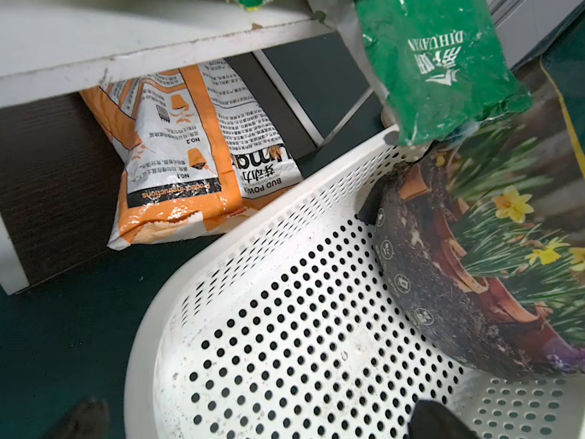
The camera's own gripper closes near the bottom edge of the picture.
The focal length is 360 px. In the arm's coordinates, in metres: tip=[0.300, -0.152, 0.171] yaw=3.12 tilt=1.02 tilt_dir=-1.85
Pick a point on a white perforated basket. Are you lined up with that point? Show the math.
White perforated basket: pixel (281, 373)
Spot straight below the gripper: (163, 426)
Gap right in the image: about 0.081 m
Gap up in the image: about 0.032 m
Image right, in the arm's axes = (cos(yaw), sin(yaw)) = (cos(3.12), sin(3.12)) = (-1.000, 0.022)
Image up, in the arm's axes = (-sin(yaw), cos(yaw)) = (-0.022, -1.000)
Move = gap right * image right + gap up * image up = 0.081 * (-1.000, 0.022) + 0.032 * (-0.022, -1.000) = (-0.082, -0.030) m
Goal = tip + move = (0.300, -0.152) + (-0.082, -0.030) = (0.218, -0.182) m
Distance to move = sqrt((-0.082)^2 + (-0.030)^2) = 0.087 m
Lined up (within 0.02 m)? 0.087 >= 0.02, so no
